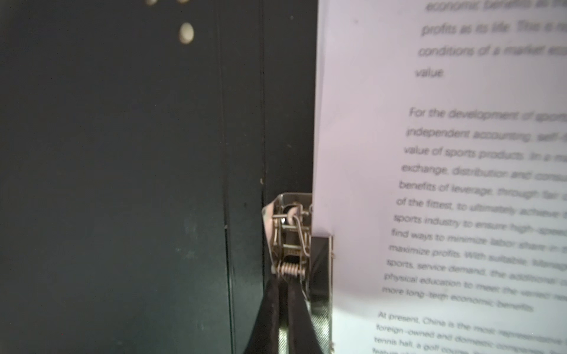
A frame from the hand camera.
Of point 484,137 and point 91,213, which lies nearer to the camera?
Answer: Point 484,137.
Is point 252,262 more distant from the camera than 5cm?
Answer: Yes.
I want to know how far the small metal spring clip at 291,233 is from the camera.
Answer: Approximately 9.2cm.
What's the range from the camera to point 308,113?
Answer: Approximately 8.7cm.
